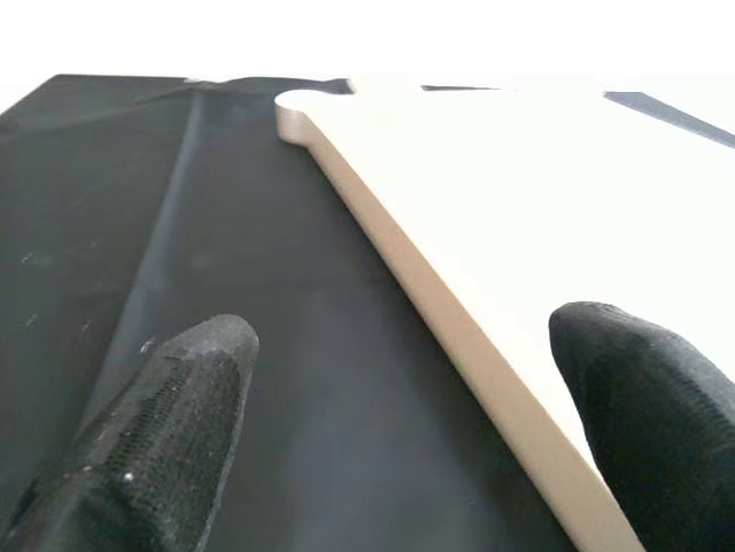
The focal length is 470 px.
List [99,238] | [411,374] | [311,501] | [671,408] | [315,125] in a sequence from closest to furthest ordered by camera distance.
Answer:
1. [671,408]
2. [311,501]
3. [411,374]
4. [99,238]
5. [315,125]

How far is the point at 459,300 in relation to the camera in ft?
0.69

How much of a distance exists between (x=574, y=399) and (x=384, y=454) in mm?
125

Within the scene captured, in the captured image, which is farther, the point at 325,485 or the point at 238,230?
the point at 238,230

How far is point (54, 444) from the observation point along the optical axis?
7.72 inches

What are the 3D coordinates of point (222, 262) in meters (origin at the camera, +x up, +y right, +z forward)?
(0.007, -0.095, 0.300)

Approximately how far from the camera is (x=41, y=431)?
0.657 ft

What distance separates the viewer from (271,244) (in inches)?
12.55

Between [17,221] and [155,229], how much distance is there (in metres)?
0.10

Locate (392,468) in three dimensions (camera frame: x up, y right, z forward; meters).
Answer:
(-0.081, 0.009, 0.195)

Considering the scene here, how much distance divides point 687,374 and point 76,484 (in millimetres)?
81

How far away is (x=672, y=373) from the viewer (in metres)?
0.07

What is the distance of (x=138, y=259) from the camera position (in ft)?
0.98

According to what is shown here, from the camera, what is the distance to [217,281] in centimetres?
28.5

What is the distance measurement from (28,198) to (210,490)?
1.205ft

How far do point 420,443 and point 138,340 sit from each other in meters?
0.15

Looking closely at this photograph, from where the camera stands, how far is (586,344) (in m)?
0.09

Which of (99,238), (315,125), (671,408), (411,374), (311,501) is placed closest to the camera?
(671,408)

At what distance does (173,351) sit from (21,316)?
0.24 meters

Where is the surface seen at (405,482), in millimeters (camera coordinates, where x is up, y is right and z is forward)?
(-85, 14, 191)

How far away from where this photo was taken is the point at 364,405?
0.718 ft

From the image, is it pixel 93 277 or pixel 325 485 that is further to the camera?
pixel 93 277

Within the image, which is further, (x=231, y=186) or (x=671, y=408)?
(x=231, y=186)
